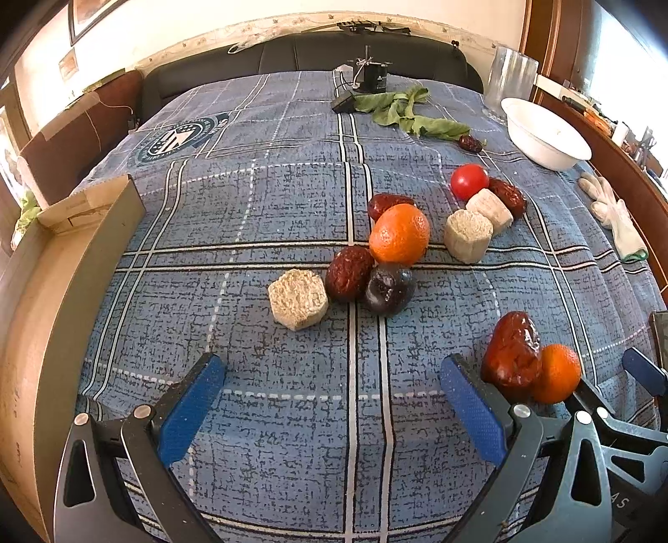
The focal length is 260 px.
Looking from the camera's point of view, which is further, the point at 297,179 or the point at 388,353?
the point at 297,179

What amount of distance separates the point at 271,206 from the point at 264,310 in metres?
0.080

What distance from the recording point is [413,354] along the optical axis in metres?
0.114

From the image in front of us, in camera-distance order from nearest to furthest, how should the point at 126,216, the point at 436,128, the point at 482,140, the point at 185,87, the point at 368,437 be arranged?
the point at 368,437
the point at 126,216
the point at 436,128
the point at 482,140
the point at 185,87

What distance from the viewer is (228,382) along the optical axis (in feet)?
0.349

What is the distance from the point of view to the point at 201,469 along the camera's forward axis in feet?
0.266

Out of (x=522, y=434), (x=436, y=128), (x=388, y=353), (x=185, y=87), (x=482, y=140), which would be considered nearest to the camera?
(x=522, y=434)

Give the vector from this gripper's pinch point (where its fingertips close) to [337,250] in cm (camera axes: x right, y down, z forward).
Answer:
(0.3, -5.2, 1.9)

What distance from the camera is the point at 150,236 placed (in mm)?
161

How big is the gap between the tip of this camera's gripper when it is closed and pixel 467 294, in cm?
8.2

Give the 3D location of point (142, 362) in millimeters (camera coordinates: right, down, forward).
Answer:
(-104, 45, 108)

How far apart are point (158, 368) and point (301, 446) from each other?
0.084m

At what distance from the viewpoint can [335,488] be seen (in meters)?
0.080

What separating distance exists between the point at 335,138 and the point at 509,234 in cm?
18.2

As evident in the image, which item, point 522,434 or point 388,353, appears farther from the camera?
point 388,353

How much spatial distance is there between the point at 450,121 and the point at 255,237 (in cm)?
25.5

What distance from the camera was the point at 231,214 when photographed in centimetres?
17.0

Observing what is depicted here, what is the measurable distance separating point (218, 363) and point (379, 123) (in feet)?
0.941

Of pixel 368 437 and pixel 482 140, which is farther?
pixel 482 140

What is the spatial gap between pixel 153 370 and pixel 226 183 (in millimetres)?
143

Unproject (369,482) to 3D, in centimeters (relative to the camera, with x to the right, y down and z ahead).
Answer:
(1.5, 8.4, 8.2)

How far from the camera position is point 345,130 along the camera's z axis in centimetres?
24.0

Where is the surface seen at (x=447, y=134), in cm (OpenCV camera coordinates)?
(13.0, -16.5, 23.6)

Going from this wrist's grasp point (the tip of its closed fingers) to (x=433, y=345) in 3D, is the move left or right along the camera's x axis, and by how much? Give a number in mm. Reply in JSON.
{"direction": "right", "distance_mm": 50}

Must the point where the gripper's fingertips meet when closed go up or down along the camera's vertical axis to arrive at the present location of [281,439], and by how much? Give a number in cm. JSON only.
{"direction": "down", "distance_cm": 3.3}

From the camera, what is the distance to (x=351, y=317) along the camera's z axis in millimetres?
126

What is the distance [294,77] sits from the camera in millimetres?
409
